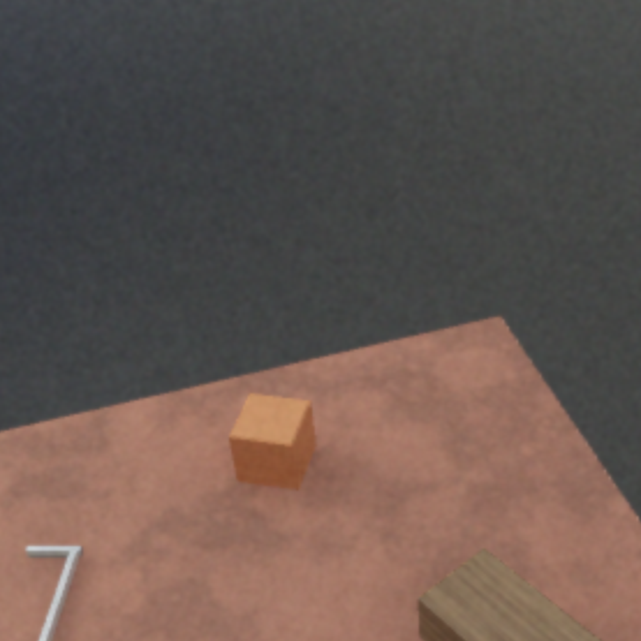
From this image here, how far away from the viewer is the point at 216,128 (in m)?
2.811

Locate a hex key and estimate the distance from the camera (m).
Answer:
(56, 602), 0.433 m

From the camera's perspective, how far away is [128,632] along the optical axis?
16.65 inches

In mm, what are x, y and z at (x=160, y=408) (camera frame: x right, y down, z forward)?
(-83, 46, 533)

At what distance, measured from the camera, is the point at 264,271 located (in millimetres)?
2233

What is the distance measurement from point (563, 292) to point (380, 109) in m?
0.958

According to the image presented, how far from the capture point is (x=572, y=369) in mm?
1889

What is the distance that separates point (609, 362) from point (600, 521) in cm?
150.6

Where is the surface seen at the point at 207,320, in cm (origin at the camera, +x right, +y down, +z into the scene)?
(-23.3, 0.0, 211.0)

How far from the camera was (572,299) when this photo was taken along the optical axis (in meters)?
2.056

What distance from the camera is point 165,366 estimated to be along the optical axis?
6.564 feet

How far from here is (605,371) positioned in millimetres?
1876

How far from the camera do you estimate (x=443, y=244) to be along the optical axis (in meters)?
2.258
